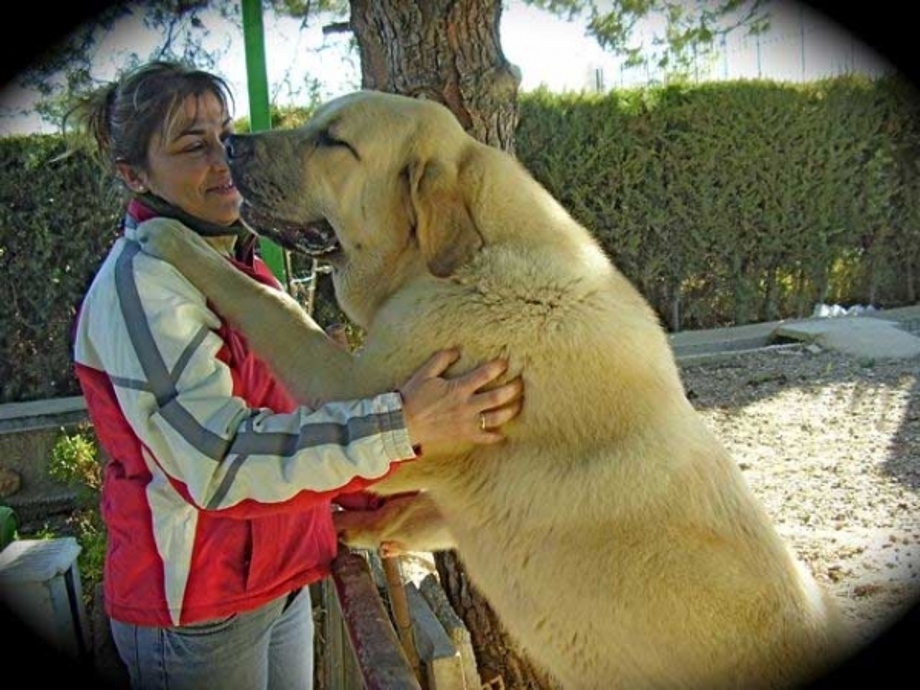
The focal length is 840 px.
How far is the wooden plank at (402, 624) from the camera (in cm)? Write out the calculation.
Opposite edges: (390, 555), (415, 676)
Physical size ≈ 40.3 cm
Apparent size = √((415 − 390)² + (676 − 555)²) = 124 px
Depth = focal length × physical size / apparent size = 840 × 40.3 / 124 = 273.0 cm
